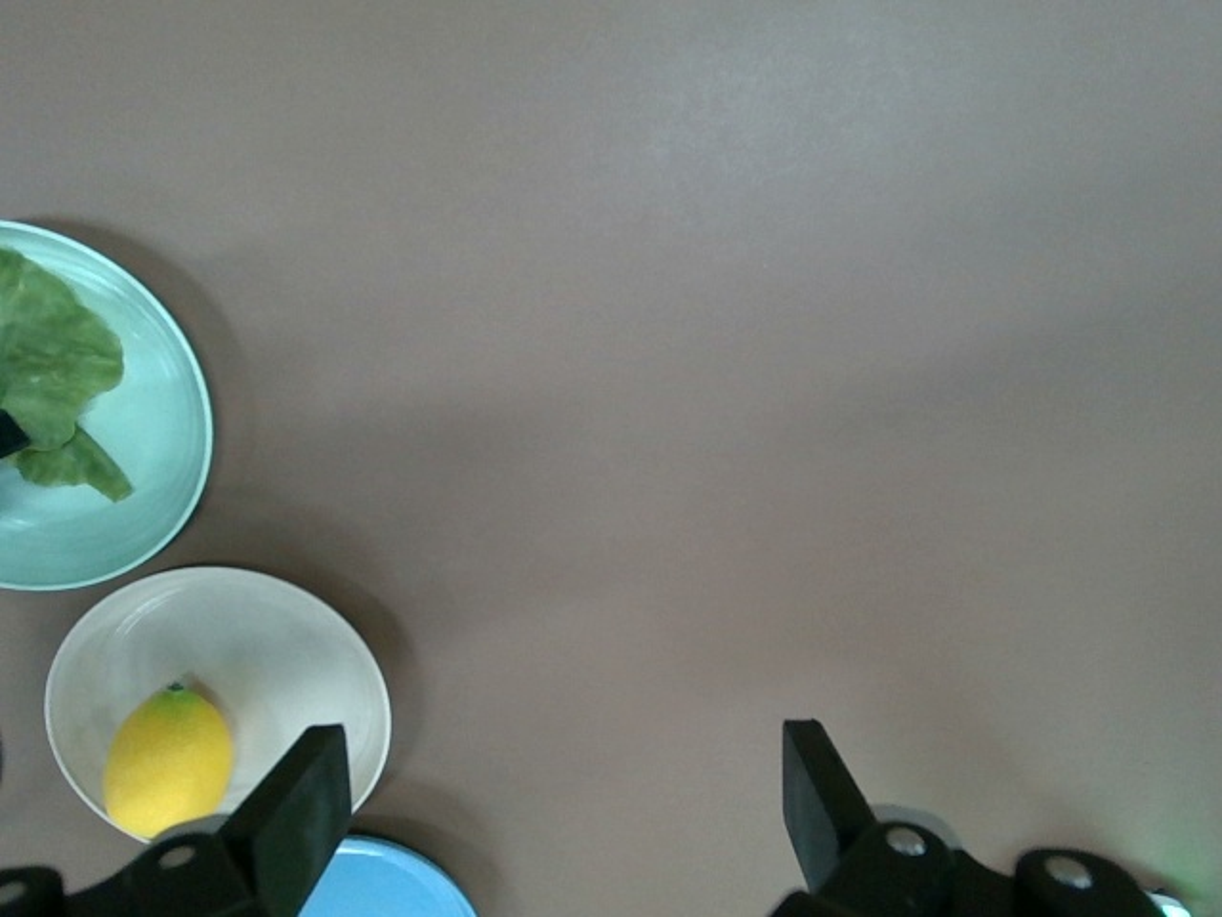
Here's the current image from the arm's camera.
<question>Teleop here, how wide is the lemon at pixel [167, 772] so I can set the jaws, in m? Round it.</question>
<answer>Somewhere near 0.07 metres.</answer>
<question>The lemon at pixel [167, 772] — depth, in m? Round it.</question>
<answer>About 0.40 metres from the camera.</answer>
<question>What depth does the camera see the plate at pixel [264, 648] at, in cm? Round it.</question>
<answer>That's 44 centimetres.</answer>
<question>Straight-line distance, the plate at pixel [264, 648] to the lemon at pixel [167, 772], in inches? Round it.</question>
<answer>They're about 3 inches apart.</answer>
